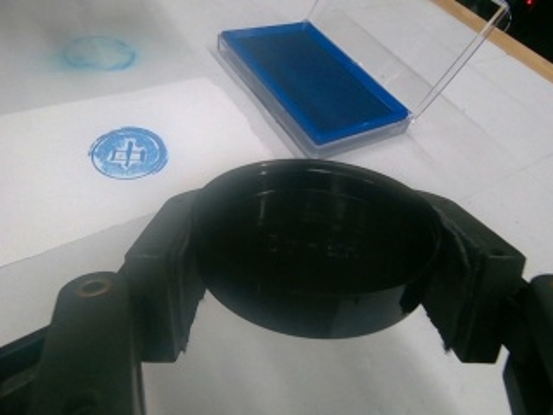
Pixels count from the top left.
(1) what is distance of the black cap near <317, 248> to the camera
Reply in plain English.
Solution: Measured from the camera, the black cap near <317, 248> is 106 millimeters away.
(2) How far is the black cap near <317, 248> from the point at <19, 298>? Reply in plain English.
Solution: The real-world distance between the black cap near <317, 248> and the point at <19, 298> is approximately 132 millimeters.
(3) How far is the point at <99, 102> from me, looking through this camera? Reply in plain English.
Solution: From the lens, the point at <99, 102> is about 238 millimeters away.
(4) Find the real distance, not the image one, between the point at <291, 384> and the point at <289, 220>. Reply in plain English.
Solution: The point at <291, 384> and the point at <289, 220> sit about 78 millimeters from each other.
(5) Could you tell me how far apart the point at <505, 92> and the point at <99, 102> really are? Reply in plain English.
Solution: The real-world distance between the point at <505, 92> and the point at <99, 102> is approximately 344 millimeters.
(6) How far away from the viewer does the point at <505, 92> sit? Reply in plain English.
Solution: Seen from the camera, the point at <505, 92> lies at a depth of 345 millimeters.
(7) Next: the point at <19, 298> or the point at <135, 64>, which is closer to the camera? Reply in plain English.
Solution: Out of the point at <19, 298> and the point at <135, 64>, closest to the camera is the point at <19, 298>.
(8) Between the point at <135, 64> and the point at <448, 90>, how far is it? Reply in plain English.
Solution: The estimated distance from the point at <135, 64> to the point at <448, 90> is 258 millimeters.
